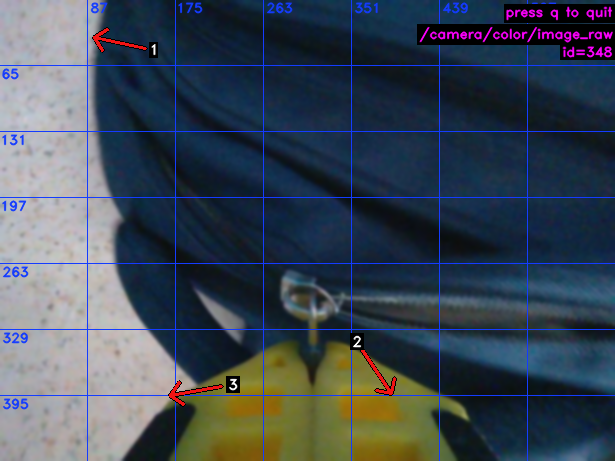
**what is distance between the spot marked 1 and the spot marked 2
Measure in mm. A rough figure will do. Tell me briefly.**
Estimated: 240 mm.

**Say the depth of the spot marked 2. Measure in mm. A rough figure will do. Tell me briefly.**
The spot marked 2 sits about 69 mm away.

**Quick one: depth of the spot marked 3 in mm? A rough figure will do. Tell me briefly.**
Depth: 176 mm.

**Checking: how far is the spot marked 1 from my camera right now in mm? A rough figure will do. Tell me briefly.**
It's roughly 209 mm from the lens.

